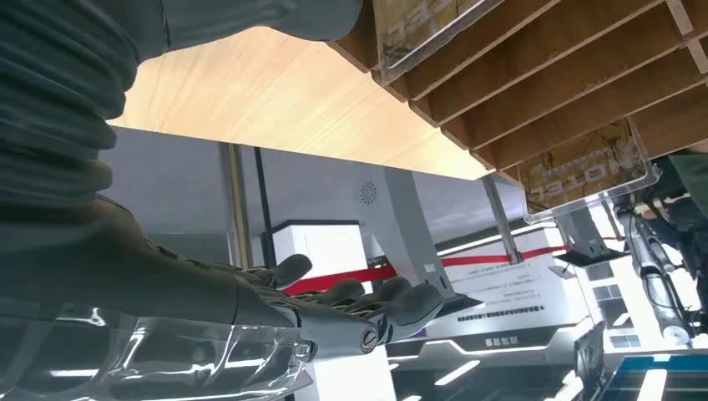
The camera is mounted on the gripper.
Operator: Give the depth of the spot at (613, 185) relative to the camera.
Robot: Maybe 163 millimetres.
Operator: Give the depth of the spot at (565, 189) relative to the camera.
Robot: Maybe 180 millimetres.
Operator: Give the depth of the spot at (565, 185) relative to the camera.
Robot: Maybe 181 millimetres.
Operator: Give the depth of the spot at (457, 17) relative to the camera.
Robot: Maybe 105 millimetres.
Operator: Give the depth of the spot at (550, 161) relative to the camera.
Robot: Maybe 194 millimetres.
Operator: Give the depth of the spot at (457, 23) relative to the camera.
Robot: Maybe 107 millimetres.
